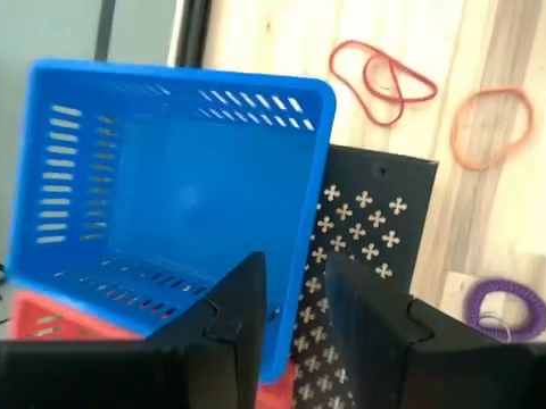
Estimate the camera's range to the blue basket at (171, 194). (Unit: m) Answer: About 0.215 meters.
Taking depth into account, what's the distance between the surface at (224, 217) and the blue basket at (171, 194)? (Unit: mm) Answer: About 37 millimeters.
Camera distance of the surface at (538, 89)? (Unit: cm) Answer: About 27.0 centimeters.
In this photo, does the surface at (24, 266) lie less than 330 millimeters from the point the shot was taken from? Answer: Yes.
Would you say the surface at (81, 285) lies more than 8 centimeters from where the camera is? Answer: Yes.
